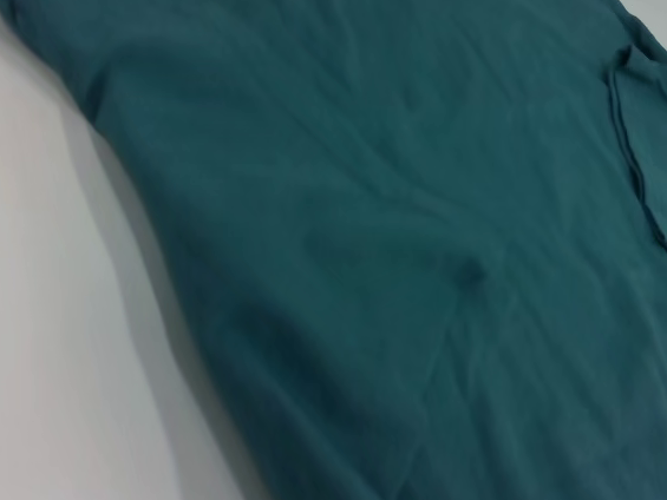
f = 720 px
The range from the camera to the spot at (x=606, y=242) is 14.7 inches.
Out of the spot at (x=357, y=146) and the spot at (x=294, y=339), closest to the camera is the spot at (x=294, y=339).
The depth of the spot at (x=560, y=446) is 10.6 inches.
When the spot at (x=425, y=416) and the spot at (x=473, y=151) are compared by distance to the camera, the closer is the spot at (x=425, y=416).
